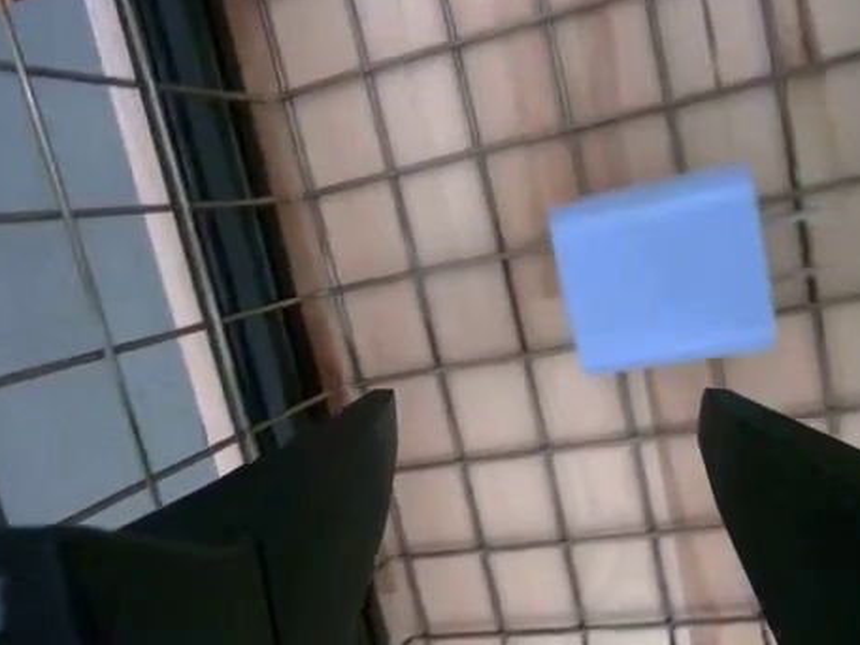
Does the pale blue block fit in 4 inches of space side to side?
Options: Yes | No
Yes

